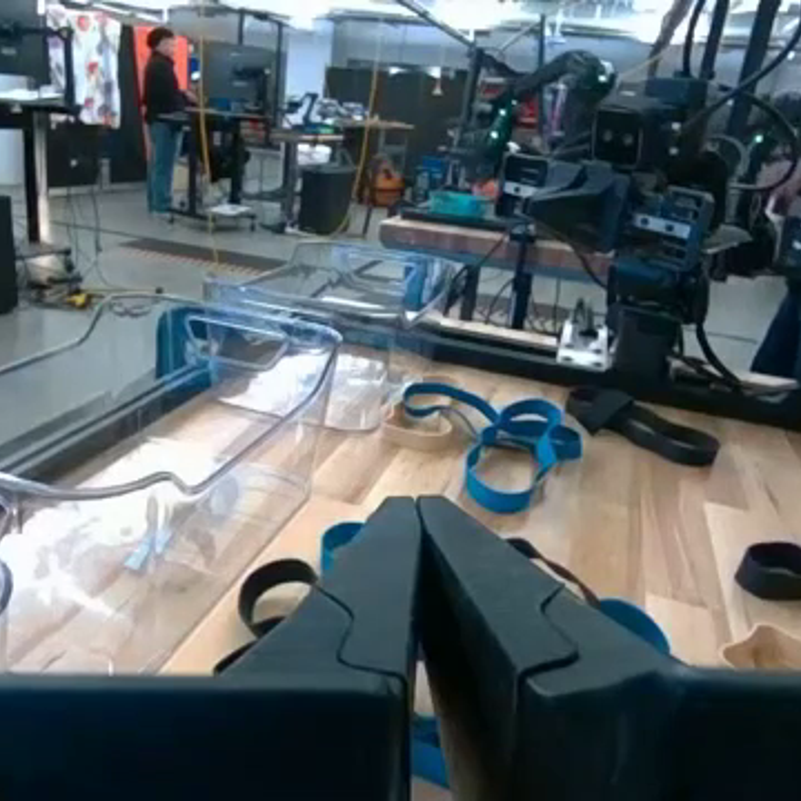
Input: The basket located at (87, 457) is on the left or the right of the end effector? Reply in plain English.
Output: Aligning the TCP with the basket located at (87, 457) requires a shift to the left.
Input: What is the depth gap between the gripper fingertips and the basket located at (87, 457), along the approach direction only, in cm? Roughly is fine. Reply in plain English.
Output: Depth-wise, along the approach, the basket located at (87, 457) lies in front of the fingers by 35 cm.
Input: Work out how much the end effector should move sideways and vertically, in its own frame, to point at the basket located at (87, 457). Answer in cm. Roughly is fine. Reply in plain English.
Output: To center the basket located at (87, 457) on the tool axis, the gripper moves 19 cm left and 14 cm down.
